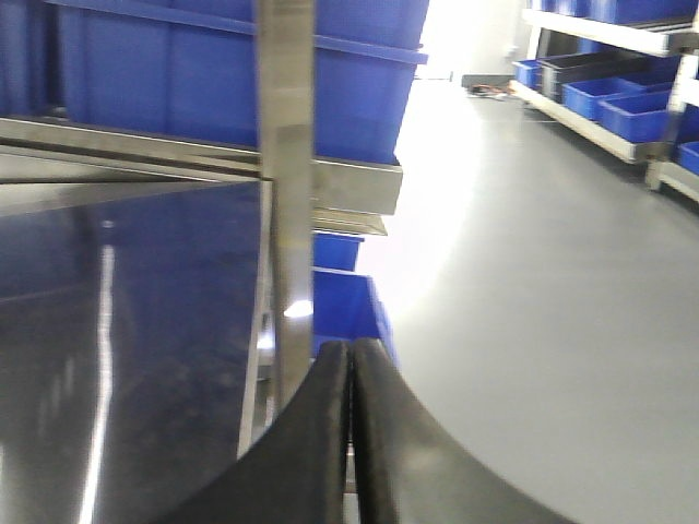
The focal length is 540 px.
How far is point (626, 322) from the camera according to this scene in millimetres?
1784

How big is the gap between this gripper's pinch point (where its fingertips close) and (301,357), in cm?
68.9

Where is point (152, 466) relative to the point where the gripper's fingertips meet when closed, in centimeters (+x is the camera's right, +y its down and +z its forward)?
(-10.4, 8.7, 16.6)

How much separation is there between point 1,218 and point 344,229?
1.377 ft

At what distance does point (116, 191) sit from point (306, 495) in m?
0.634

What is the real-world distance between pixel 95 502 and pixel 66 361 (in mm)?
122

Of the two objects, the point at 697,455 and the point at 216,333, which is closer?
the point at 216,333

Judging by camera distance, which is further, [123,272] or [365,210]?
[365,210]

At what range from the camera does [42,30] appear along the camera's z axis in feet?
2.263

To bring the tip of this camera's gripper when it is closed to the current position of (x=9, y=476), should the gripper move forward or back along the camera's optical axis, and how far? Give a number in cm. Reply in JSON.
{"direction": "forward", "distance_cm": 15.7}

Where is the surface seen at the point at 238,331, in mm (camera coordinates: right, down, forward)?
(-81, 63, 395)

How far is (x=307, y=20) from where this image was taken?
1.949ft

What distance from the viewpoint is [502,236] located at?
7.732 ft

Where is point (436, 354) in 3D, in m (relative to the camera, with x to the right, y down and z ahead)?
(0.260, 0.328, 1.618)

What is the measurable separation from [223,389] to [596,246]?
7.363 feet

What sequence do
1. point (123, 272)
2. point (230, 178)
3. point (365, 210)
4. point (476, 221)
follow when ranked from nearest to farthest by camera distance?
point (123, 272)
point (230, 178)
point (365, 210)
point (476, 221)

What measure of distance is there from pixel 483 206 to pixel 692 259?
0.886 metres

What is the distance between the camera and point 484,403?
4.725 ft

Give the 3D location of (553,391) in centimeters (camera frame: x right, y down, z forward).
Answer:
(55.8, 40.2, 148.8)

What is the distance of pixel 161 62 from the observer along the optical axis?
2.281 feet

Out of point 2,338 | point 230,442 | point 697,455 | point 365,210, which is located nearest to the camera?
point 230,442

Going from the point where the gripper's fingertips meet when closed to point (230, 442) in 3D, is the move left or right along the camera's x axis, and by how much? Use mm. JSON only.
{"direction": "left", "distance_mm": 66}

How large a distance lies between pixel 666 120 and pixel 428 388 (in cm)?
213.3

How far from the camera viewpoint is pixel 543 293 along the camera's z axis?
1943mm

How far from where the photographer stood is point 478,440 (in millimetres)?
1325

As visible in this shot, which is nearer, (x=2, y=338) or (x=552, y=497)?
(x=2, y=338)

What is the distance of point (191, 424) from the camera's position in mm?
314
